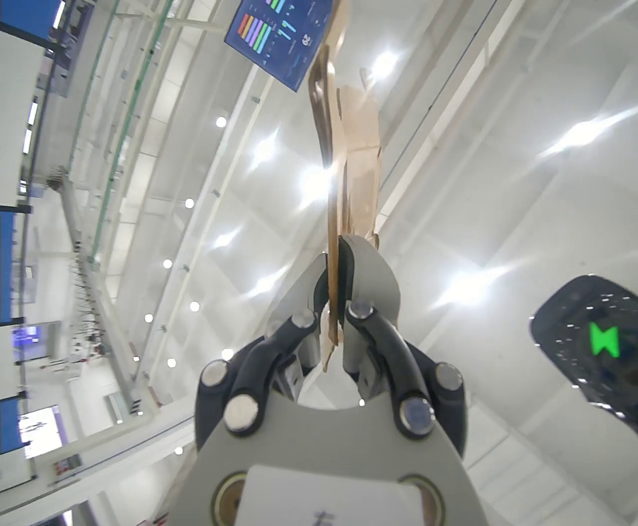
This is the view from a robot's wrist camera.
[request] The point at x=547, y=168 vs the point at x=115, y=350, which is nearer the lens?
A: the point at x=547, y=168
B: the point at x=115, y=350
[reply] A
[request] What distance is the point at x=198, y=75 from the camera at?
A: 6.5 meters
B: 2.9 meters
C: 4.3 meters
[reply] C
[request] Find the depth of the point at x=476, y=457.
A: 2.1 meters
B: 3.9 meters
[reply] B
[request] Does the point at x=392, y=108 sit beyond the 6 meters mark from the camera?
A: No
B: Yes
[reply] A
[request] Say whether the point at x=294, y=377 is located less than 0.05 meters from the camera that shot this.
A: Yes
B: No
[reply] B
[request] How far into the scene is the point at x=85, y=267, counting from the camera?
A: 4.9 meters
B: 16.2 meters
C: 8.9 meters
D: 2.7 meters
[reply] A
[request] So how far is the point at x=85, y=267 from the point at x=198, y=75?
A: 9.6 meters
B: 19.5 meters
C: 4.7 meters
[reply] C
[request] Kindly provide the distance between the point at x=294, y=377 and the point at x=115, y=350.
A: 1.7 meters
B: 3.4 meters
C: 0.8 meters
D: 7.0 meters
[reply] D
